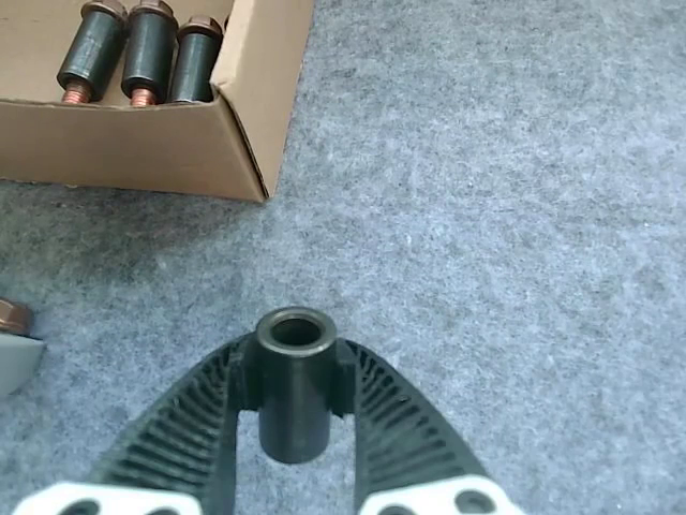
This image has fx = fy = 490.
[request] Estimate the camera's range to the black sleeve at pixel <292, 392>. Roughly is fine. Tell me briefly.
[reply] About 109 mm from the camera.
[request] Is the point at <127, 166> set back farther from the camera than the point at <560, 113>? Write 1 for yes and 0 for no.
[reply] 0
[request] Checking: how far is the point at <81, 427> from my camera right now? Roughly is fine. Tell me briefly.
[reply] Its depth is about 160 mm.
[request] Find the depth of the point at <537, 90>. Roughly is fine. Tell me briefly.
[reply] It's about 198 mm away.
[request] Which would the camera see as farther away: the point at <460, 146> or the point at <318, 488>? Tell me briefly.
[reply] The point at <460, 146> lies farther out.
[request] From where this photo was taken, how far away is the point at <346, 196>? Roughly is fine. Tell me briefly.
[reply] Looks like 185 mm.
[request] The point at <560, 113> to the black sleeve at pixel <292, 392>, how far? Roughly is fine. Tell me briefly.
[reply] roughly 155 mm
